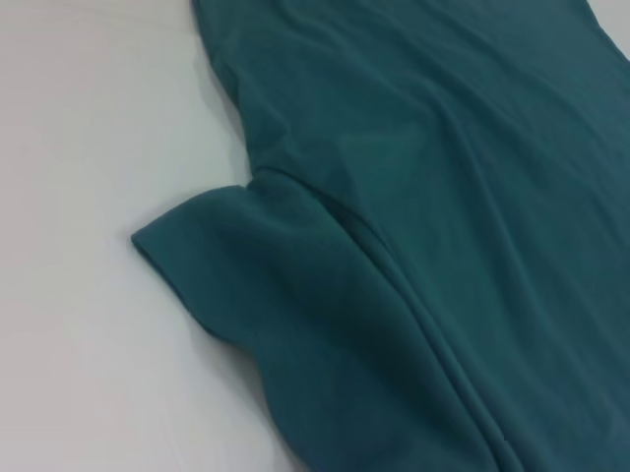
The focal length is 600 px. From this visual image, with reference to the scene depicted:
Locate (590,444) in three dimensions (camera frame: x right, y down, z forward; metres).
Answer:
(0.121, 0.089, 0.261)

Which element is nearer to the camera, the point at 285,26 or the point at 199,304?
the point at 199,304

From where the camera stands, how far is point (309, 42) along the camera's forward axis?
383 mm

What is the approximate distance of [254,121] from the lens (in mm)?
312

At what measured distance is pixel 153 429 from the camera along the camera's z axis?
0.635 feet

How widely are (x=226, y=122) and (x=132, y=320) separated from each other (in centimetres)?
13.1

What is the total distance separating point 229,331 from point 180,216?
0.184 feet

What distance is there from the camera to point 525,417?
0.826 feet

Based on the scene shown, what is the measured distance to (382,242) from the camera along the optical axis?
28.6 cm

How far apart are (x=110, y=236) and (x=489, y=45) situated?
401 millimetres

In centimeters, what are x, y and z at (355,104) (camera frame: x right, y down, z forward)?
(2.9, -8.1, 35.9)

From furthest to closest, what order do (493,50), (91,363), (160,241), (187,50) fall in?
(493,50), (187,50), (160,241), (91,363)

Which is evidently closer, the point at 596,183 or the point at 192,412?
the point at 192,412

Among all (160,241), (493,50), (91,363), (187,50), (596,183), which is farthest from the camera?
(493,50)

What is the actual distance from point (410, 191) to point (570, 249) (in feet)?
0.361

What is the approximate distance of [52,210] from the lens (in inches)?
9.04

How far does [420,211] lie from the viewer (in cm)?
32.0

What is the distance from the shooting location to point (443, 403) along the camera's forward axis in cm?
23.9

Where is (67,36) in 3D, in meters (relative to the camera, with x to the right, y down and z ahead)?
(-0.118, -0.100, 0.296)

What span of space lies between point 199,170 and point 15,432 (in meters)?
0.138

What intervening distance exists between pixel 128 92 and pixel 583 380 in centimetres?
25.7

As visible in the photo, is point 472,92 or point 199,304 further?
point 472,92

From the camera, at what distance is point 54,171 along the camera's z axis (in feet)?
0.792
